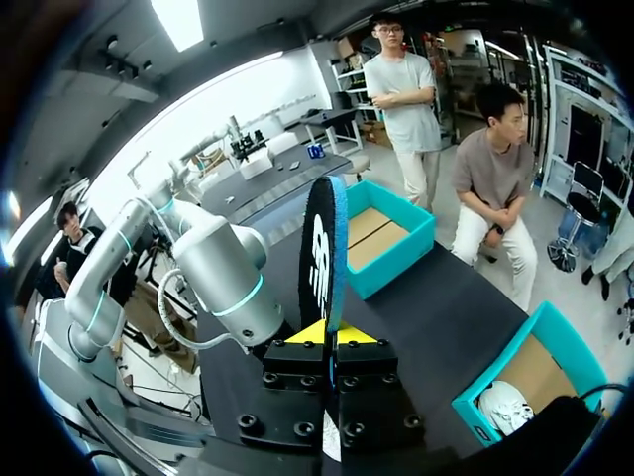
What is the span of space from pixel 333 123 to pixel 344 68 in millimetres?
2040

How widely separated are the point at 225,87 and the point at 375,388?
4962 mm

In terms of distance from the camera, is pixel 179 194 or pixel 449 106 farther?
pixel 179 194

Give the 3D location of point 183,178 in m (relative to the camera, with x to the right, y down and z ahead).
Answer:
(-1.036, -0.459, 1.124)

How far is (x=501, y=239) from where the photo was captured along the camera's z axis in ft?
2.992

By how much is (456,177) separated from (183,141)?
15.548 feet

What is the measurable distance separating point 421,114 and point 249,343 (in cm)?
140.4

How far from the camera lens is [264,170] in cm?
182.5

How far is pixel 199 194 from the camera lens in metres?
3.533

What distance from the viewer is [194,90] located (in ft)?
8.801

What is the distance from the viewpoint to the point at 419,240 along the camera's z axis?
1.908ft

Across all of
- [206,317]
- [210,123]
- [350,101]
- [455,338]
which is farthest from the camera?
[350,101]

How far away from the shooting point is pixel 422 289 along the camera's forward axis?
56.8cm

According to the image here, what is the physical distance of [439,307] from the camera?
0.509 metres

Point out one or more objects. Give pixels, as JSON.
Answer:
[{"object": "insole", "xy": [324, 248]}]

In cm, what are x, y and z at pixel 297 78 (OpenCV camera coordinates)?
(-78.7, -370.2, 354.0)

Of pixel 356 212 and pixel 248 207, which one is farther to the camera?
pixel 248 207

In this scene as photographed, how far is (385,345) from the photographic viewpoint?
8.4 cm
